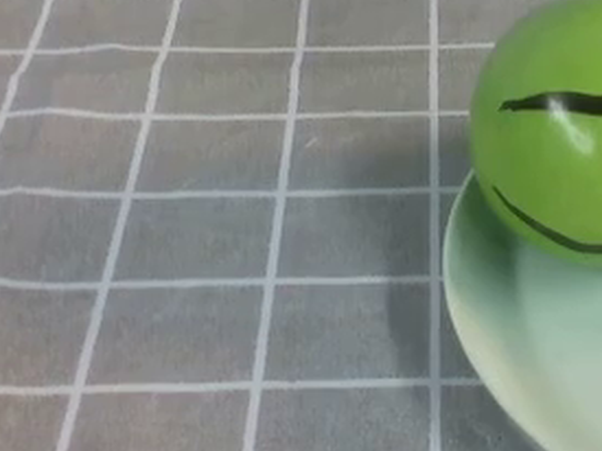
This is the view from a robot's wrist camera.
Pixel (165, 314) lies at roughly 406 mm from the camera.
From the lens, pixel (285, 97) is about 478 mm away.
Between pixel (579, 368) and pixel (285, 97), the distance is 164 mm.
The depth of pixel (456, 322) is 358 mm.
The distance between the lens and pixel (528, 3) is 505 mm.
The distance from the camera to pixel (579, 368) is 367 mm.
